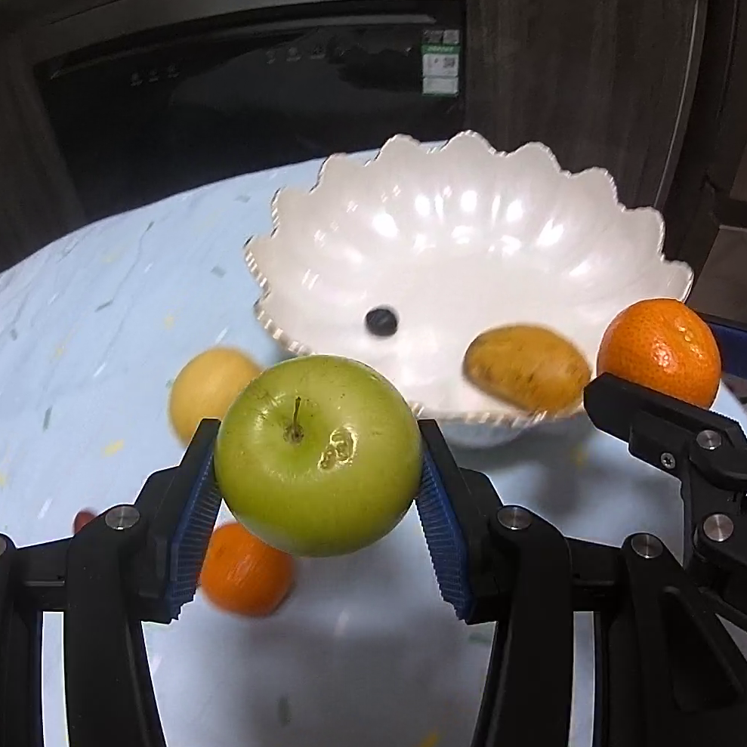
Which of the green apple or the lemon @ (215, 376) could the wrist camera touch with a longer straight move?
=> The lemon
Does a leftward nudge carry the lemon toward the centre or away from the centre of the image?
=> Away from the centre
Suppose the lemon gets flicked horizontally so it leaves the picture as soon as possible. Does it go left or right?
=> Left
